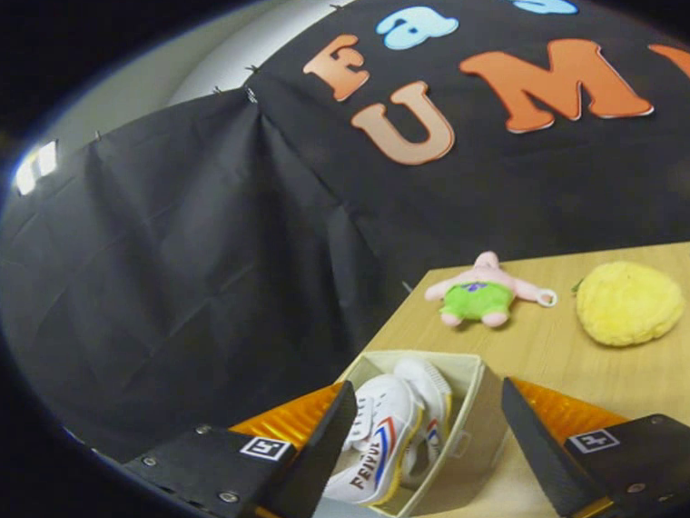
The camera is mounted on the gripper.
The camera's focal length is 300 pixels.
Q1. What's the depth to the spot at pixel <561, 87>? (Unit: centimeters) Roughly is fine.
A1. 36

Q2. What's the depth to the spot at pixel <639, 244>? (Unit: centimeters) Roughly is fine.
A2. 42

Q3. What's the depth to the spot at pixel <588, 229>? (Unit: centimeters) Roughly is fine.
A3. 50

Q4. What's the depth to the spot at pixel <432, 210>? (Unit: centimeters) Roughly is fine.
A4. 79

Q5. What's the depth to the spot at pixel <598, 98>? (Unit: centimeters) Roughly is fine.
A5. 32

